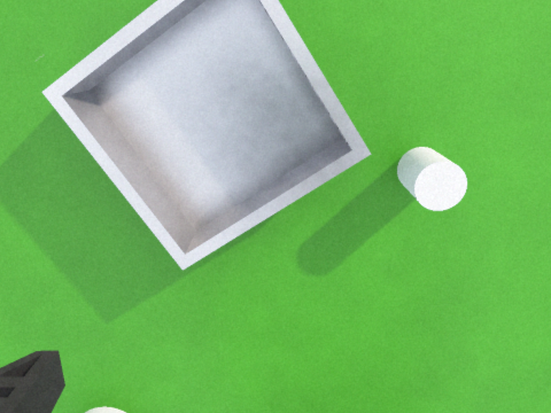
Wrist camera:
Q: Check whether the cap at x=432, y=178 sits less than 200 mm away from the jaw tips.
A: Yes
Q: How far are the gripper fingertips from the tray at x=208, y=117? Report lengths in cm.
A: Approximately 14.8 cm.
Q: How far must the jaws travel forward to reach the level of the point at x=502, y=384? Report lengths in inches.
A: Still 5.4 in.
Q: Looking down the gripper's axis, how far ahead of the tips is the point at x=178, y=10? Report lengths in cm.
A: It's 12.3 cm.
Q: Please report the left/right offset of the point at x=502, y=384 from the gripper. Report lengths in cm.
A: 12.4 cm right.
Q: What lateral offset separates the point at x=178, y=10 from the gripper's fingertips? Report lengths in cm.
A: It comes to 4.4 cm left.
